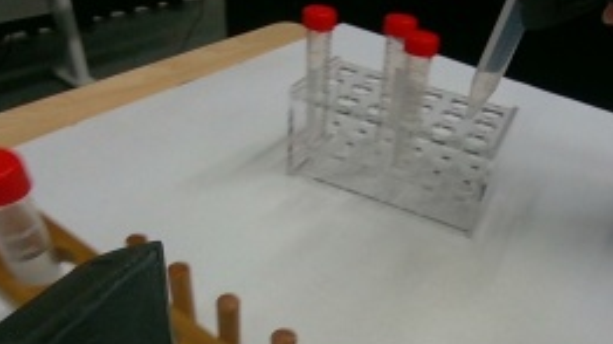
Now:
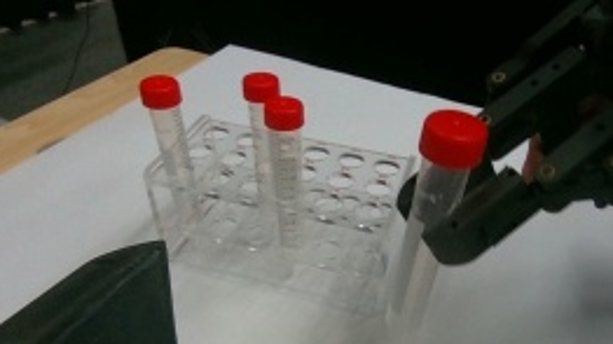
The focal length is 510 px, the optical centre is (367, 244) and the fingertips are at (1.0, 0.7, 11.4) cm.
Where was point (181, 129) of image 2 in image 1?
[326, 56]
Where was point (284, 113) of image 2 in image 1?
[421, 43]
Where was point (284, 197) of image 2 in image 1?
[406, 120]
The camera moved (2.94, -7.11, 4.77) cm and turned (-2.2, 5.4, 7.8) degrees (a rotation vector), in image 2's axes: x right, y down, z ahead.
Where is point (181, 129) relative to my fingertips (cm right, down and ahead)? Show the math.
In image 1: (326, 56)
Lens distortion: small
Corrected for the turn = (326, 56) rotated by (2.2, -5.4, -7.8) degrees = (249, 41)
Shift in y = 41 − 129 = -88 px
Pixels from centre = 41 − 244 = -203 px
Depth = (focal length × move down − pixels from centre × move ahead) ÷ shift = (510 × (-7.11) − (-203) × 4.77) ÷ (-88) = (-3626.1 − (-968.31)) ÷ (-88) = -2657.79 ÷ (-88) = 30.2 cm
Right of the camera = (x − centre x) × depth ÷ focal length = (181 − 367) × 30.2 ÷ 510 = -11.0 cm
Down from the camera = (y − centre y) × depth ÷ focal length = (129 − 244) × 30.2 ÷ 510 = -6.8 cm
From the fingertips = (right, down, depth) − fingertips = (-11.0, -6.8, 30.2) − (1.0, 0.7, 11.4) = (-12.0, -7.5, 18.8) cm
If I closed now, would that point be between the fingertips? no
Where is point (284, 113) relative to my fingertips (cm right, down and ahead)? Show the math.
In image 1: (421, 43)
Lens distortion: small
Corrected for the turn = (421, 43) rotated by (2.2, -5.4, -7.8) degrees = (344, 18)
Shift in y = 18 − 113 = -95 px
Pixels from centre = 18 − 244 = -226 px
Depth = (focal length × move down − pixels from centre × move ahead) ÷ shift = (510 × (-7.11) − (-226) × 4.77) ÷ (-95) = (-3626.1 − (-1078.02)) ÷ (-95) = -2548.08 ÷ (-95) = 26.8 cm
Right of the camera = (x − centre x) × depth ÷ focal length = (284 − 367) × 26.8 ÷ 510 = -4.4 cm
Down from the camera = (y − centre y) × depth ÷ focal length = (113 − 244) × 26.8 ÷ 510 = -6.9 cm
From the fingertips = (right, down, depth) − fingertips = (-4.4, -6.9, 26.8) − (1.0, 0.7, 11.4) = (-5.4, -7.6, 15.4) cm
If I closed now, would that point be between the fingertips? no
